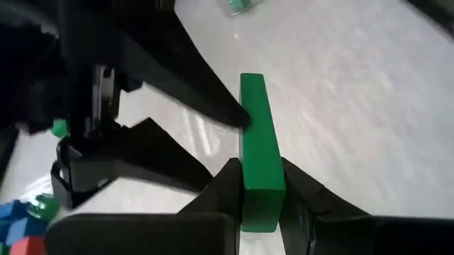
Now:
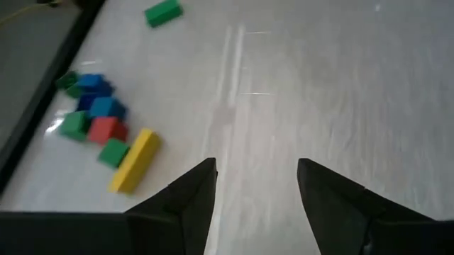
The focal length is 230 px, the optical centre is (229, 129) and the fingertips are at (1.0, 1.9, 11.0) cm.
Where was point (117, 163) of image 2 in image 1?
out of view
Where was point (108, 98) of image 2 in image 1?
[22, 220]
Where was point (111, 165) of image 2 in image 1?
out of view
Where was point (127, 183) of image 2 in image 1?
out of view
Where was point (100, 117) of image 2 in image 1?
[15, 242]
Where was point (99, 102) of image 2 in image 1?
[14, 227]
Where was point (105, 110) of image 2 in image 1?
[20, 233]
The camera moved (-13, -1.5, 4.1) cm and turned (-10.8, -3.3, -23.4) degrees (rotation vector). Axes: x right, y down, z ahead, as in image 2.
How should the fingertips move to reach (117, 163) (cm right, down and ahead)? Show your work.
In image 1: out of view, so can't triangulate
Depth by eye ≈ 25.0 cm
Right of the camera = (x - centre x) · depth / focal length = (117 - 229) · 25.0 / 230 = -12.2 cm
Down from the camera = (y - centre y) · depth / focal length = (163 - 129) · 25.0 / 230 = 3.7 cm
Offset = (right, down, depth) - fingertips = (-12.2, 3.7, 25.0) - (1.0, 1.9, 11.0) = (-13.2, 1.8, 14.0) cm
Between the fingers? no
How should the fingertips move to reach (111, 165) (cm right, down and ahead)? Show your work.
In image 1: out of view, so can't triangulate
Depth by eye ≈ 25.3 cm
Right of the camera = (x - centre x) · depth / focal length = (111 - 229) · 25.3 / 230 = -13.0 cm
Down from the camera = (y - centre y) · depth / focal length = (165 - 129) · 25.3 / 230 = 4.0 cm
Offset = (right, down, depth) - fingertips = (-13.0, 4.0, 25.3) - (1.0, 1.9, 11.0) = (-14.0, 2.1, 14.3) cm
Between the fingers? no
